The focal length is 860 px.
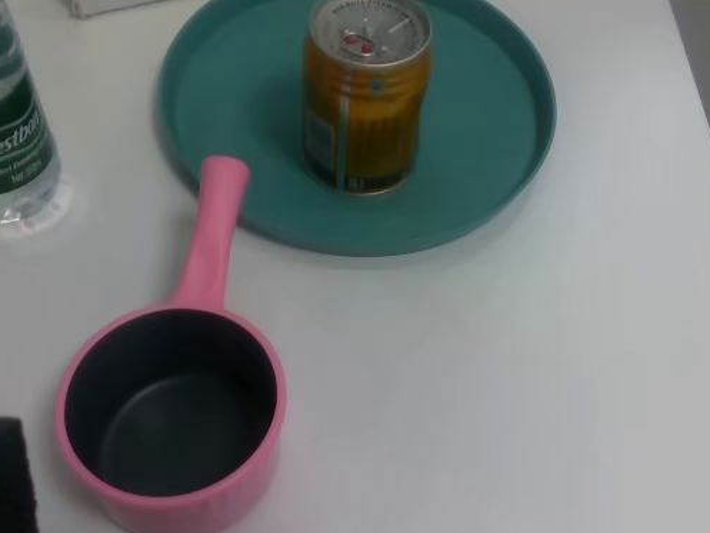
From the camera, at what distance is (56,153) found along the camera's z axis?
17.59 inches

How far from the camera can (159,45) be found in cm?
53.2

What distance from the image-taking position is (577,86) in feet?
1.754

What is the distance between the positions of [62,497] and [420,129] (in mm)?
275

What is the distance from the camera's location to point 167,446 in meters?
0.377

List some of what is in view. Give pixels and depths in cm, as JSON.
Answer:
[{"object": "can", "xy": [366, 90], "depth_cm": 40.8}, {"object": "pan", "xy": [175, 420], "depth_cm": 38.4}, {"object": "plate", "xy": [223, 79], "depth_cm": 51.6}]

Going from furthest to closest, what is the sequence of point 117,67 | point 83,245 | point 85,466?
point 117,67, point 83,245, point 85,466

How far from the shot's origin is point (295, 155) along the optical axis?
0.485m

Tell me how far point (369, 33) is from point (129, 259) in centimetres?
16.4

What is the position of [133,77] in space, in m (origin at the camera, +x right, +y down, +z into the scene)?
(-0.131, -0.111, 0.514)

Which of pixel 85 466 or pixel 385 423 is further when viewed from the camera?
pixel 385 423

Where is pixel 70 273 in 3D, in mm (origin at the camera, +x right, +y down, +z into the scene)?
(-141, 4, 431)

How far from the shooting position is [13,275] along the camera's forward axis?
429 mm

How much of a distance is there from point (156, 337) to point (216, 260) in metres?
0.041

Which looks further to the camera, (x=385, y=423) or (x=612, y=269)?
(x=612, y=269)

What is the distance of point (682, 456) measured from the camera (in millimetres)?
393

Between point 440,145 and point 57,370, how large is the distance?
0.787 ft

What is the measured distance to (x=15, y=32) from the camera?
383 mm
